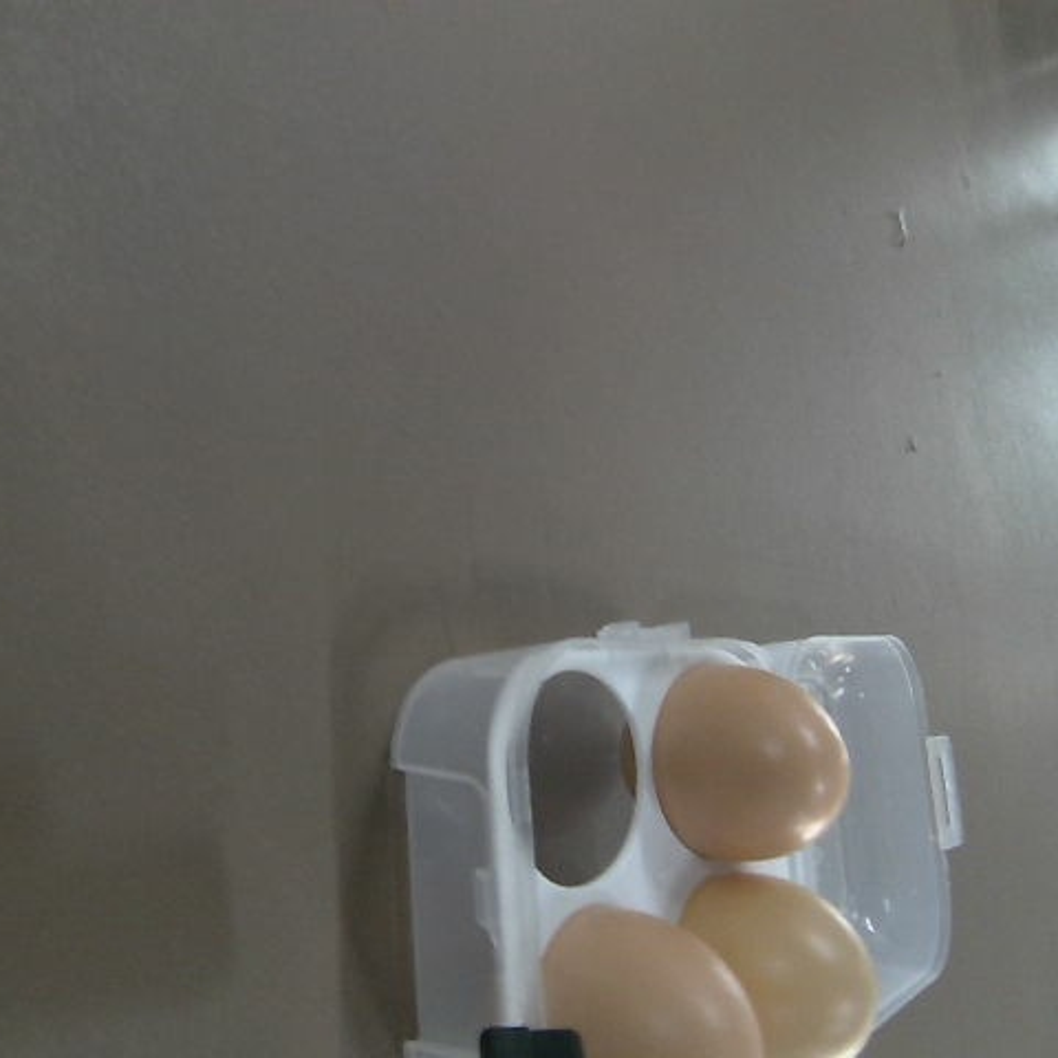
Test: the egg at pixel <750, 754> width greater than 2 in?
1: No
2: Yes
1
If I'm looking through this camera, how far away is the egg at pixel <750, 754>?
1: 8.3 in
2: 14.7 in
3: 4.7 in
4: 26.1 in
1
